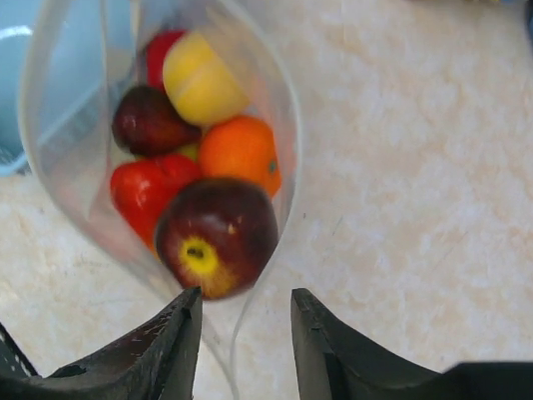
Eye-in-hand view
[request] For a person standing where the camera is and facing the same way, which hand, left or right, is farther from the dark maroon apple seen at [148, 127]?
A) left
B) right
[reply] B)
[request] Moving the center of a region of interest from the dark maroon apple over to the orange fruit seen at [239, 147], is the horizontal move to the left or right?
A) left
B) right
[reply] B)
